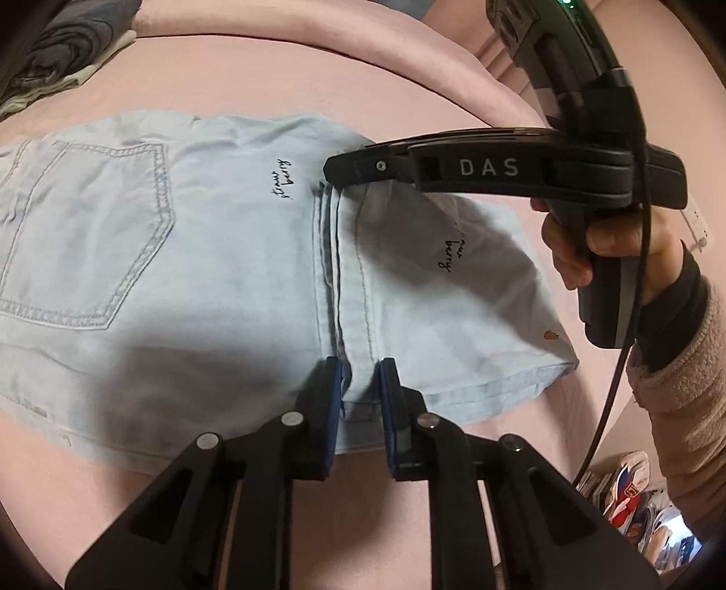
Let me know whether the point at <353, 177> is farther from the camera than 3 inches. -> yes
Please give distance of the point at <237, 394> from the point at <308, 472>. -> 2 inches
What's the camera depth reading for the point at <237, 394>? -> 4 inches
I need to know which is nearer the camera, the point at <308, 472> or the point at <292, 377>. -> the point at <308, 472>
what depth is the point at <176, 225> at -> 4 inches
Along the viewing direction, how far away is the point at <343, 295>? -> 5 inches
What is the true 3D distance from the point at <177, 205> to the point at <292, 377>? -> 4 inches
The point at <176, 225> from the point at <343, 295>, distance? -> 3 inches
